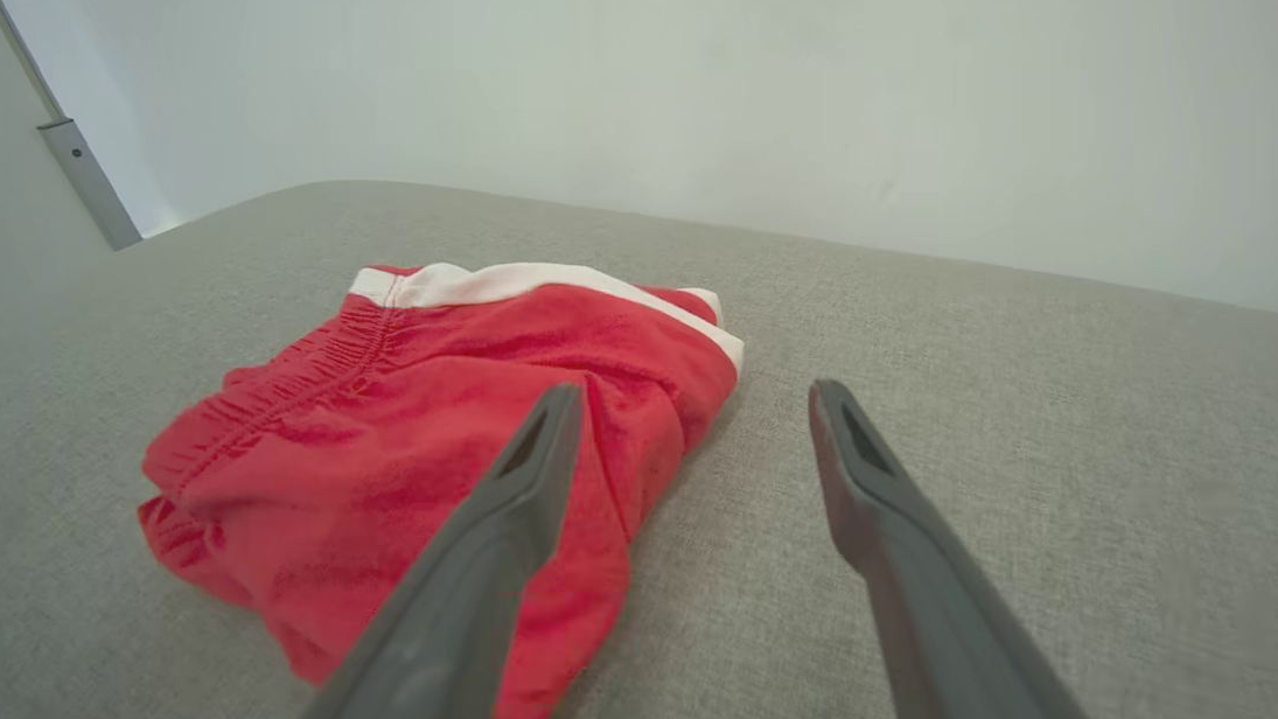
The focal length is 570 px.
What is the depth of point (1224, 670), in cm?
15.0
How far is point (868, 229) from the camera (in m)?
0.547
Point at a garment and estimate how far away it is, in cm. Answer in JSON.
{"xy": [318, 466], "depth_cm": 14.8}
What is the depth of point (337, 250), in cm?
37.8
